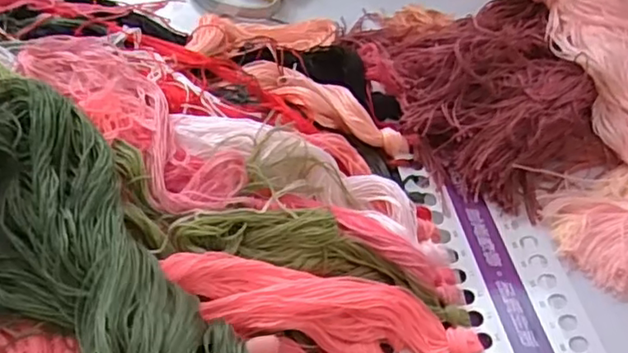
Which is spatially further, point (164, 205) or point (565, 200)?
point (565, 200)

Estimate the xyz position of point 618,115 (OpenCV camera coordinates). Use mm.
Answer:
(211, -42, 412)

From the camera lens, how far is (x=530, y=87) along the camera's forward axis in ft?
1.32

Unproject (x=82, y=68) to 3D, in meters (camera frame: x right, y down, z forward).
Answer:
(-0.151, -0.071, 0.390)

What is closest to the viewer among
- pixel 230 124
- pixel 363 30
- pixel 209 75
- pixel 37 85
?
pixel 37 85

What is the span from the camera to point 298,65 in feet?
1.39

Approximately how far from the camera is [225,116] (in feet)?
1.28

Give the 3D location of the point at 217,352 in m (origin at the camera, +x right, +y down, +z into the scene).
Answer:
(-0.042, 0.077, 0.261)

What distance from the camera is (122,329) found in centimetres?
24.9

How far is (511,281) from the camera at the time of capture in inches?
14.36

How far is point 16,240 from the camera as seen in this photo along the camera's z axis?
0.29 metres

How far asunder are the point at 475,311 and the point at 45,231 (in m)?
0.24

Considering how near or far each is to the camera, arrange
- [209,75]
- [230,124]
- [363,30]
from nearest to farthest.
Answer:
[230,124]
[209,75]
[363,30]

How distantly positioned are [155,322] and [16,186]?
11.5 cm

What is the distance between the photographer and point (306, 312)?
32.0 cm

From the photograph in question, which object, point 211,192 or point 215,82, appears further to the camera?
point 215,82

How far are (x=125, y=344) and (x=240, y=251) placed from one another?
0.330 feet

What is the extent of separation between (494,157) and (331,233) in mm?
128

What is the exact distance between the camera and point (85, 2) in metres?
0.47

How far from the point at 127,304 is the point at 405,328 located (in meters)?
0.15

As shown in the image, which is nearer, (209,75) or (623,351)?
(623,351)

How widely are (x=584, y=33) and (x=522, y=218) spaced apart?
5.86 inches

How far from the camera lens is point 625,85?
41.2 cm
